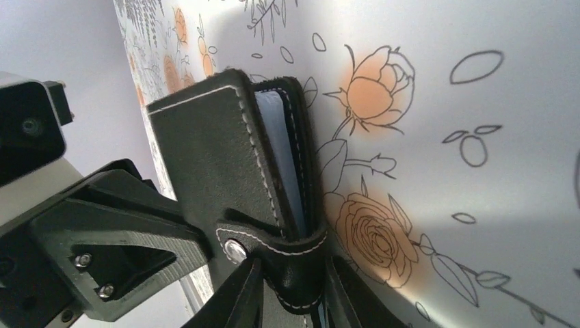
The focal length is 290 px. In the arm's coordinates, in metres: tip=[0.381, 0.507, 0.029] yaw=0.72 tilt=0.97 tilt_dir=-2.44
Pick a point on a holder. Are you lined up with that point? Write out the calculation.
Holder: at (206, 157)
Spot straight below the gripper: (297, 270)
Error right in the image ≈ -0.025 m
Error up in the image ≈ 0.037 m
Image right, in the arm's axes = (cos(yaw), sin(yaw)) = (cos(0.72), sin(0.72)) = (0.752, 0.659)
Image up, in the arm's axes = (-sin(yaw), cos(yaw)) = (-0.659, 0.752)
Move = error right × image right + error up × image up = -0.025 × (0.752, 0.659) + 0.037 × (-0.659, 0.752) = (-0.043, 0.011) m
Goal = tip + move = (0.381, 0.507) + (-0.043, 0.011) = (0.338, 0.518) m
Distance to move = √((-0.043)² + 0.011²) = 0.044 m
Lined up (within 0.02 m)? 0.044 ≥ 0.02, so no
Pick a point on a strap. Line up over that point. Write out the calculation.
Strap: at (294, 270)
Spot straight below the gripper: (297, 270)
Error right in the image ≈ 0.010 m
Error up in the image ≈ 0.013 m
Image right, in the arm's axes = (cos(yaw), sin(yaw)) = (cos(0.72), sin(0.72)) = (0.752, 0.659)
Image up, in the arm's axes = (-sin(yaw), cos(yaw)) = (-0.659, 0.752)
Move = error right × image right + error up × image up = 0.010 × (0.752, 0.659) + 0.013 × (-0.659, 0.752) = (-0.001, 0.016) m
Goal = tip + move = (0.381, 0.507) + (-0.001, 0.016) = (0.380, 0.523) m
Distance to move = √((-0.001)² + 0.016²) = 0.016 m
Lined up before moving (within 0.02 m)? 0.016 < 0.02, so yes
